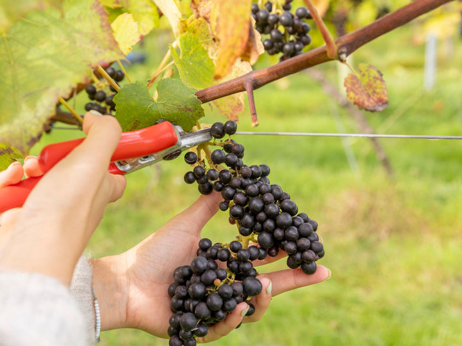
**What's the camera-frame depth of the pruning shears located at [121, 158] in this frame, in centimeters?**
about 54.1 centimeters

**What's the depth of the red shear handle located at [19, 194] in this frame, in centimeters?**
about 51.6 centimeters

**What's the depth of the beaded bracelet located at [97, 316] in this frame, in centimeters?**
about 65.6 centimeters

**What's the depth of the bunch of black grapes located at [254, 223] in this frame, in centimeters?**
about 57.9 centimeters

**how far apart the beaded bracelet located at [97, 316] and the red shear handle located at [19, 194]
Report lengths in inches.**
about 7.1 inches

